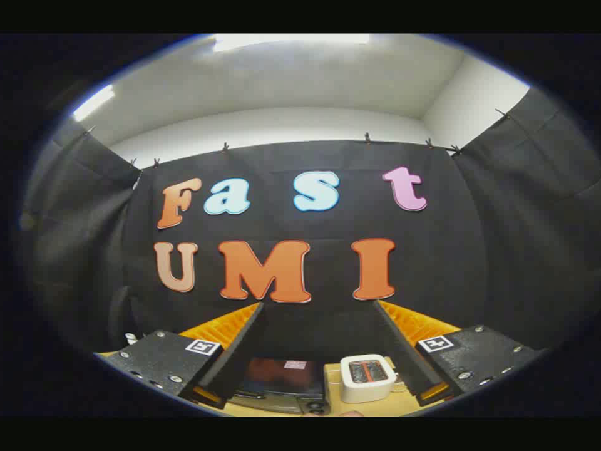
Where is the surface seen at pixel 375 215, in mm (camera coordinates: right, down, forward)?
(321, -53, 835)

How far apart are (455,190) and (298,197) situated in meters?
0.85

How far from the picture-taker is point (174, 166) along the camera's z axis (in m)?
1.03

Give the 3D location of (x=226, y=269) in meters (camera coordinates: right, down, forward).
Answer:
(-0.312, 0.203, 0.800)

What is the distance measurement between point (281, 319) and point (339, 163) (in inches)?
32.91

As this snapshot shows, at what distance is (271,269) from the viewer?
78.6 cm

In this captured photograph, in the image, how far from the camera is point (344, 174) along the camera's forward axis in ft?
3.00

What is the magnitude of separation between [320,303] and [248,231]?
1.468 feet

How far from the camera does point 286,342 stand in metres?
0.67

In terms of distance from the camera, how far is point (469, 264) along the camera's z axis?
72.1 cm

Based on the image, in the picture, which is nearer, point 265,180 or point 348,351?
point 348,351

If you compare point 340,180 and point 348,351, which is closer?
point 348,351

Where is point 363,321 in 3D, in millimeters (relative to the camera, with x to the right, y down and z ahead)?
(236, 426, 684)

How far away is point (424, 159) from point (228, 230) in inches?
43.14

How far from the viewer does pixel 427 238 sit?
2.577 feet

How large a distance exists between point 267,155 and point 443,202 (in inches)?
36.95

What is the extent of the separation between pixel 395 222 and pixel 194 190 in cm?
98.8

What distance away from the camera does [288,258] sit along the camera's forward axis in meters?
0.80

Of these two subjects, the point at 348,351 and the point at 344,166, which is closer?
the point at 348,351

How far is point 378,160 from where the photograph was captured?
941mm

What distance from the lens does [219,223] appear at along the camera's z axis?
875 millimetres
